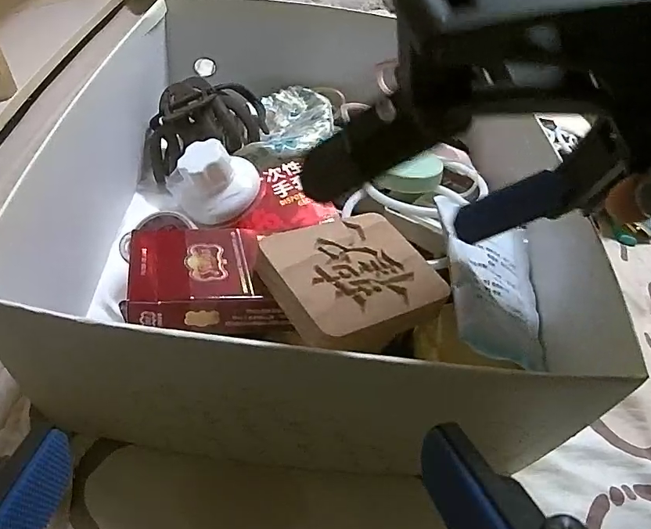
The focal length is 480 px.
Does the white box at pixel (x=169, y=381) sit beyond the 2.8 inches mark from the camera? Answer: Yes
What depth does the camera see the spot at (x=407, y=73) at in inches? Don't use digits. Answer: Four inches
Which is more close to camera, the spot at (x=156, y=505) or the spot at (x=590, y=167)? Answer: The spot at (x=590, y=167)
Looking at this photo, what's the depth of the spot at (x=321, y=424) in inches? Don't use digits. Answer: Seven inches
Say how far the spot at (x=407, y=73) is from the white box at pixel (x=169, y=381). In inches, please. Don't use digits. Answer: Five inches
Work out how far the spot at (x=12, y=123) is from the camera's viewpoint. In inches, please. Don't use digits. Answer: Seventeen inches
